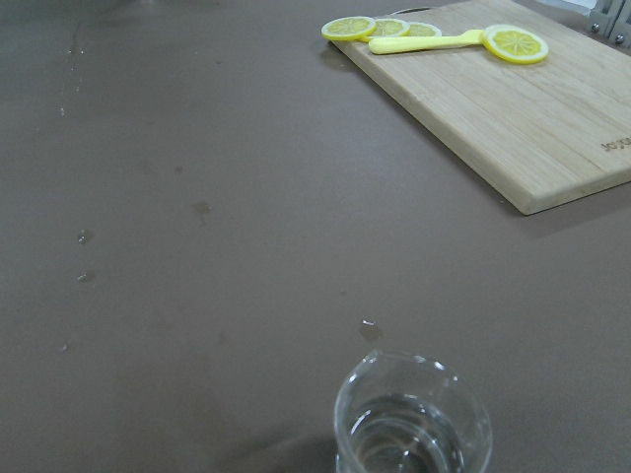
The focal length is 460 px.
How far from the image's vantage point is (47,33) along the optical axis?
0.55m

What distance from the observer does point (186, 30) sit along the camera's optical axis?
550mm

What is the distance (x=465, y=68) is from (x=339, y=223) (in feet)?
0.76

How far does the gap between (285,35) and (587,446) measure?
0.49 m

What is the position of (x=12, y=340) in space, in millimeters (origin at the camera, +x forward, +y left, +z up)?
(241, 161, -56)

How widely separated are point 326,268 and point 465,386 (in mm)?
101

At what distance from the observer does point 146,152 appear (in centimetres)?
36.5

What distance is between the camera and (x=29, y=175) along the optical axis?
13.54 inches

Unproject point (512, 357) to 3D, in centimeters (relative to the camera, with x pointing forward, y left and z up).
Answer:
(23.2, -9.9, -6.2)

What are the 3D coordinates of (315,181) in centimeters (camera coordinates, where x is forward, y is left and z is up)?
(33.6, 0.1, 3.9)

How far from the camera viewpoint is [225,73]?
46.4 cm

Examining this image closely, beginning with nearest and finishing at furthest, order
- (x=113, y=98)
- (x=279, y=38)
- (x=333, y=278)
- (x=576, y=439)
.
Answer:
(x=576, y=439) < (x=333, y=278) < (x=113, y=98) < (x=279, y=38)

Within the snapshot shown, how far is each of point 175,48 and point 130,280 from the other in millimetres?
340

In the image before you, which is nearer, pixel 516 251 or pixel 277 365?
pixel 277 365

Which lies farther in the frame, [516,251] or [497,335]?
[516,251]

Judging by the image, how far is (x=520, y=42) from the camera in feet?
1.46

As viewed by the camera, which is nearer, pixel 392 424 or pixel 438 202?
pixel 392 424

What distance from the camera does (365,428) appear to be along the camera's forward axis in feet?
0.68

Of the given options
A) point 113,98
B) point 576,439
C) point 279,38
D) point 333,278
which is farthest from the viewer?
point 279,38

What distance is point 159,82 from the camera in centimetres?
45.1

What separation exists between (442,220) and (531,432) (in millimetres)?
141

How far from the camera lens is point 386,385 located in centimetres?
22.0

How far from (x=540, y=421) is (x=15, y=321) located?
274mm
